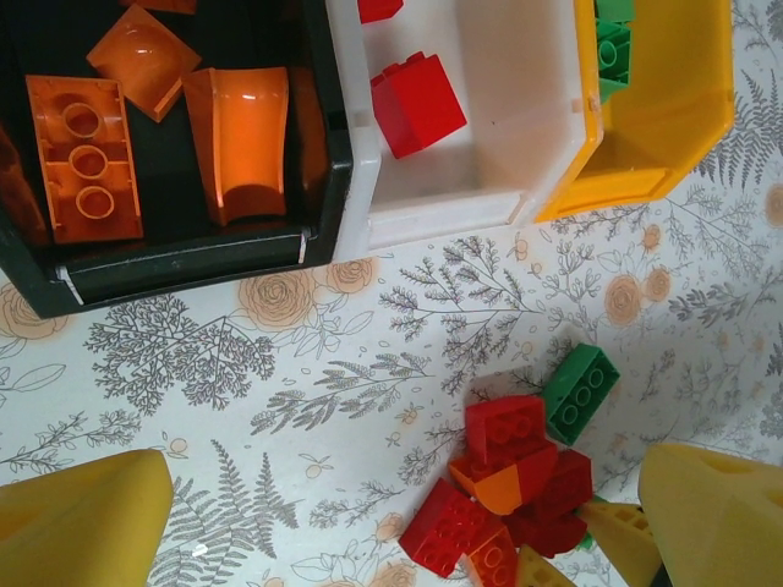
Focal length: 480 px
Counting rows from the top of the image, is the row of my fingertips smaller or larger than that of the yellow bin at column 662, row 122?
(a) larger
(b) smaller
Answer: a
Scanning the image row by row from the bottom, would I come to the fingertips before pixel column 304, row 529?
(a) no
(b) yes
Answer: a
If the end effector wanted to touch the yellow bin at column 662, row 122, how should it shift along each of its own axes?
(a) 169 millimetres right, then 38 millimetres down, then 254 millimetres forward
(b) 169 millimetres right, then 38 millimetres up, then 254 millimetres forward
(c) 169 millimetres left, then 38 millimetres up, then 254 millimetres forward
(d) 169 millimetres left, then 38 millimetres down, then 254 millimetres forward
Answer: b
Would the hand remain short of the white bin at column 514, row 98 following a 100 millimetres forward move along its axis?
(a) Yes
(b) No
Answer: a
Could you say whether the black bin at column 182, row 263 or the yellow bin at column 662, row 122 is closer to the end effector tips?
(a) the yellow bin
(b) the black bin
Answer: b
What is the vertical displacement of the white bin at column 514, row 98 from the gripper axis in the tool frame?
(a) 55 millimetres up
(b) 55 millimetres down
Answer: a
